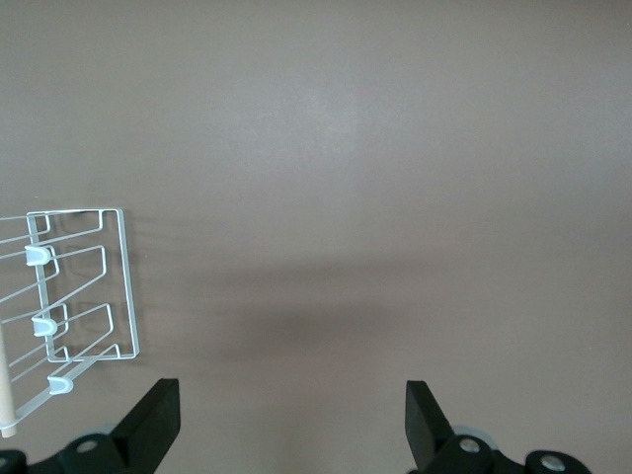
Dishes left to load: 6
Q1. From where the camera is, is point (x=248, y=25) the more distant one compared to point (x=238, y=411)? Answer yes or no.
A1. No

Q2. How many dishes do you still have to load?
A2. 6 dishes

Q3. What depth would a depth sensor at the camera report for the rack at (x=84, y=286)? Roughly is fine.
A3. Around 56cm

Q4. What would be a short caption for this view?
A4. White wire rack beside gripper fingers

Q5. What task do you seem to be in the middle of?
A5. The task isn't clear, as the open gripper is holding nothing and only a rack is in view.

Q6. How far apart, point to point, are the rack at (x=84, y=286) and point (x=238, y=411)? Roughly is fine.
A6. Around 30cm

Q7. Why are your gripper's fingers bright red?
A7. They aren't red; they're black.

